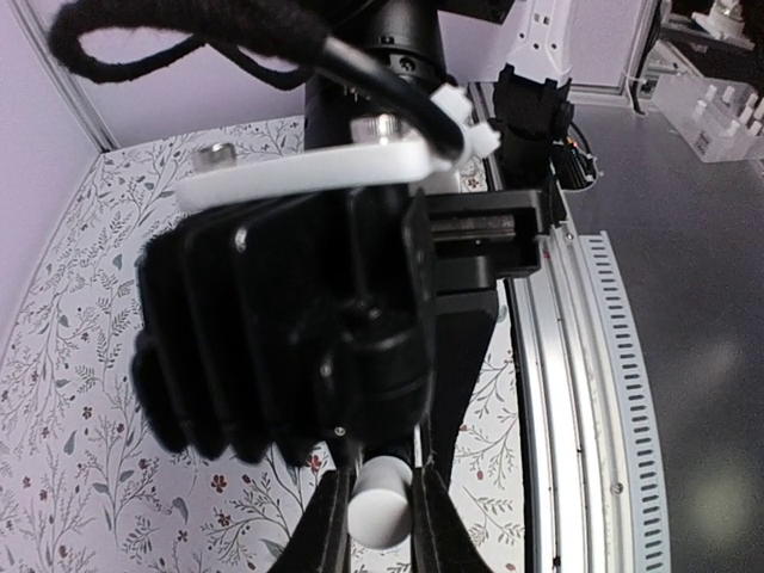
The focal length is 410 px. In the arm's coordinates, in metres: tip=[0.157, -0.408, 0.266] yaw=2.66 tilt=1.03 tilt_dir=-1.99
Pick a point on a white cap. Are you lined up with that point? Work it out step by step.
White cap: pixel (377, 510)
Going straight down, the gripper lands at: (379, 486)
Error right in the picture ≈ 0.001 m
Error up in the picture ≈ -0.006 m
Picture right, in the arm's axes = (cos(yaw), sin(yaw)) = (cos(2.66), sin(2.66)) = (-0.886, 0.463)
Picture up, in the arm's axes = (-sin(yaw), cos(yaw)) = (-0.463, -0.886)
Move = error right × picture right + error up × picture up = 0.001 × (-0.886, 0.463) + (-0.006) × (-0.463, -0.886) = (0.002, 0.006) m
Goal = tip + move = (0.157, -0.408) + (0.002, 0.006) = (0.159, -0.402) m
Length of the move = √(0.002² + 0.006²) = 0.006 m
Lined up (within 0.02 m)? 0.006 < 0.02, so yes
